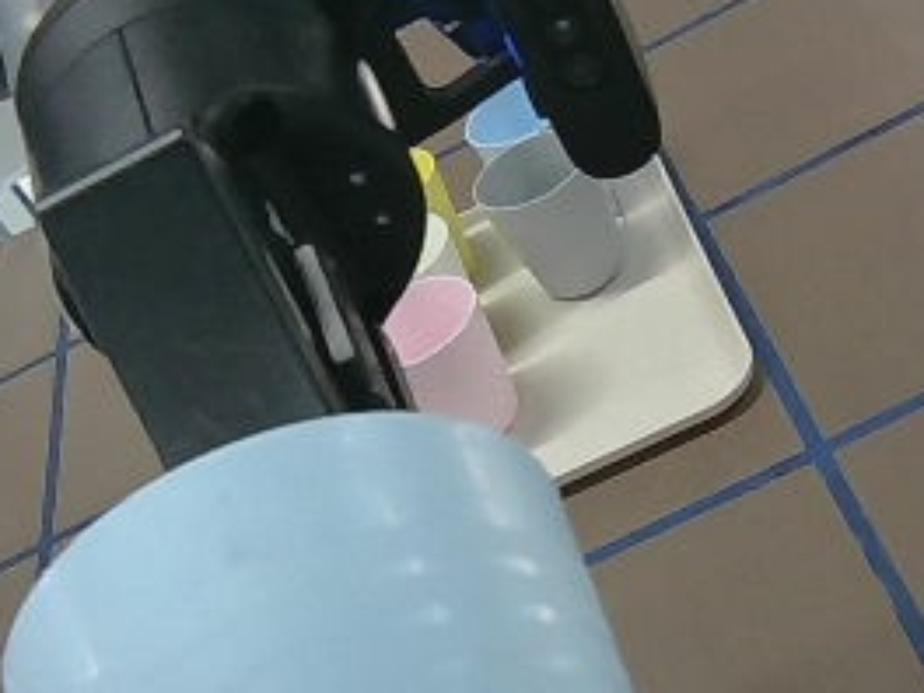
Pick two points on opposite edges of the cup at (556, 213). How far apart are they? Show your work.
Real size ≈ 11.4 cm
Opposite edges: (505, 147), (610, 282)
Size in the image = √((610 - 505)² + (282 - 147)²) = 171 px
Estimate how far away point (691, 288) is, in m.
0.96
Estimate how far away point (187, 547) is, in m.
0.18
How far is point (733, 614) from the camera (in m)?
0.78
